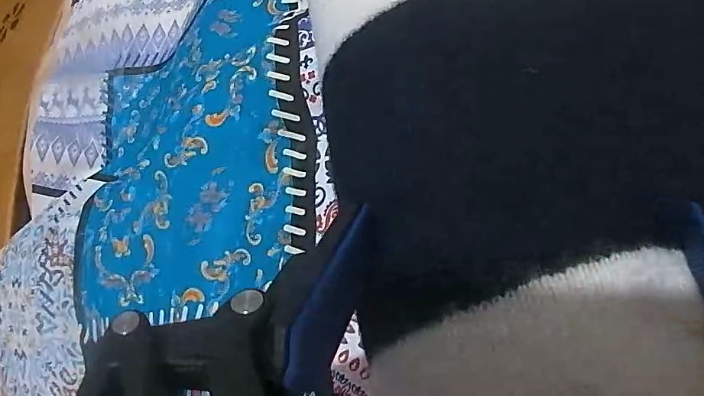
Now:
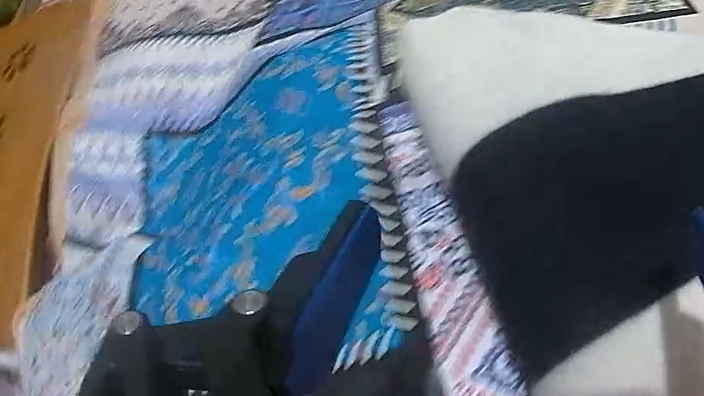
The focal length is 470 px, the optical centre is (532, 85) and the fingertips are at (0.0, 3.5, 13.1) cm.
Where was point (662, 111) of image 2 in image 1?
out of view
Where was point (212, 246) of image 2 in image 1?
[132, 183]
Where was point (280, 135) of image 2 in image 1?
[211, 60]
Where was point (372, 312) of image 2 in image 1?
[273, 255]
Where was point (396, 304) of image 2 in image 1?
[294, 246]
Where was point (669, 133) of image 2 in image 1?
[597, 23]
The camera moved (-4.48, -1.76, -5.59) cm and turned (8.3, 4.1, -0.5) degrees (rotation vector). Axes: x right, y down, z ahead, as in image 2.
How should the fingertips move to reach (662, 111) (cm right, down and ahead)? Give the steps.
In image 1: out of view, so can't triangulate
Depth by eye ~ 19.3 cm
Right of the camera ~ 5.5 cm
Down from the camera ~ 1.1 cm
Offset = (right, down, depth) - fingertips = (5.5, 1.1, 19.3) - (0.0, 3.5, 13.1) = (5.5, -2.4, 6.2) cm
Between the fingers? no
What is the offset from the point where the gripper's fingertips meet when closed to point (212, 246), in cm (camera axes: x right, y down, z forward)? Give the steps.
In image 1: (132, 183)
Lens distortion: too large to triangulate
Depth by eye ~ 21.5 cm
Right of the camera ~ -18.7 cm
Down from the camera ~ 9.4 cm
Offset = (right, down, depth) - fingertips = (-18.7, 9.4, 21.5) - (0.0, 3.5, 13.1) = (-18.7, 5.9, 8.4) cm
Between the fingers? no
